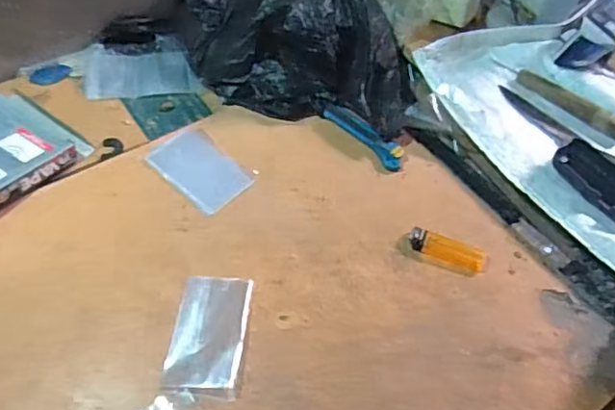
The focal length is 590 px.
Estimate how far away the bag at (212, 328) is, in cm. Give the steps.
Opposite edges: (216, 276), (197, 392)
Actual size ≈ 10.6 cm
Size in pixels = √((216 - 197)² + (392 - 276)²) = 118 px
Depth = focal length × actual size / size in pixels = 590 × 10.6 / 118 = 53.0 cm
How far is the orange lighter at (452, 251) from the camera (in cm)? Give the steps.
Opposite edges: (407, 237), (485, 266)
Actual size ≈ 8.5 cm
Size in pixels = √((485 - 407)² + (266 - 237)²) = 83 px
Depth = focal length × actual size / size in pixels = 590 × 8.5 / 83 = 60.4 cm
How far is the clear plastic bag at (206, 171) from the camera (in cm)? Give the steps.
Opposite edges: (166, 140), (231, 200)
Actual size ≈ 9.9 cm
Size in pixels = √((231 - 166)² + (200 - 140)²) = 88 px
Depth = focal length × actual size / size in pixels = 590 × 9.9 / 88 = 66.4 cm
